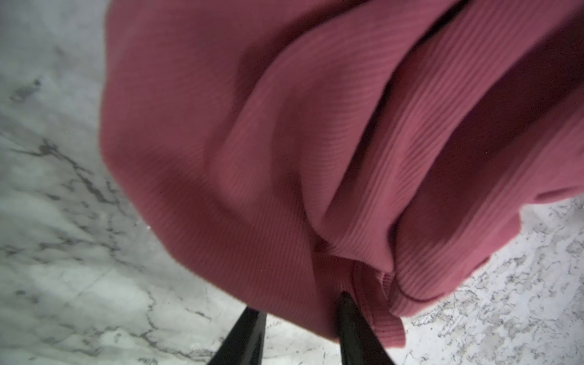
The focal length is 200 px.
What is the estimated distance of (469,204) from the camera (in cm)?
6.1

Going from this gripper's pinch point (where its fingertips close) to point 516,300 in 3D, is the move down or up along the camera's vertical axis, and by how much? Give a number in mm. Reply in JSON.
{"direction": "down", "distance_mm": 37}

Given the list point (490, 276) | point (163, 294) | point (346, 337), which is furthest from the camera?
point (490, 276)

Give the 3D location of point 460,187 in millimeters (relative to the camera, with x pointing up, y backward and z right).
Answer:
(0, -63, 50)

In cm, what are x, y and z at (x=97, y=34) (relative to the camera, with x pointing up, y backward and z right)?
(4.8, -6.9, -6.9)

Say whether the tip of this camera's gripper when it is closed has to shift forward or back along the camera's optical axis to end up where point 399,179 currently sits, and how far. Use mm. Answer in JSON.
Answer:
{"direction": "back", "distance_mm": 29}

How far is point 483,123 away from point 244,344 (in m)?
0.096

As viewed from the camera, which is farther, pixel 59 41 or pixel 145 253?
pixel 145 253

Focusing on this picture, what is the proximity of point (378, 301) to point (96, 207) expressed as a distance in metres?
0.124

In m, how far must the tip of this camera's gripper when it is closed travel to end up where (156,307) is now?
0.067

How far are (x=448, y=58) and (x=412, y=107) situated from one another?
0.040ft

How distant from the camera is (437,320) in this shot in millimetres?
149

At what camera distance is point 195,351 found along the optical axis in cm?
10.6

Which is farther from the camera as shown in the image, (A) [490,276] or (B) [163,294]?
(A) [490,276]

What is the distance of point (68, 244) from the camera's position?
0.081 m

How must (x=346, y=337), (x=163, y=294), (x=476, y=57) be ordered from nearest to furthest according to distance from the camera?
(x=476, y=57) < (x=346, y=337) < (x=163, y=294)

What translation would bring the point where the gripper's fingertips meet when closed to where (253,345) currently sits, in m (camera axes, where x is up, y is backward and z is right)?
(-0.001, 0.023, -0.016)

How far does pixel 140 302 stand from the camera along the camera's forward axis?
0.307ft

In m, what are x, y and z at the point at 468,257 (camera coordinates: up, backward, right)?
(-0.021, -0.066, 0.055)

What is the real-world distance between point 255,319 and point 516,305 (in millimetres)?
225

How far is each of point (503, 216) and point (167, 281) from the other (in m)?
0.129

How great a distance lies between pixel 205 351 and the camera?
0.061m

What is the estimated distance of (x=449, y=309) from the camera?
15.0cm

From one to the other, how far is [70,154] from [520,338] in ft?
1.095

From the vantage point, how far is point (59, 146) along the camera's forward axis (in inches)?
2.90

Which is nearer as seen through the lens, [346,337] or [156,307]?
[346,337]

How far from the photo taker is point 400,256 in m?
0.076
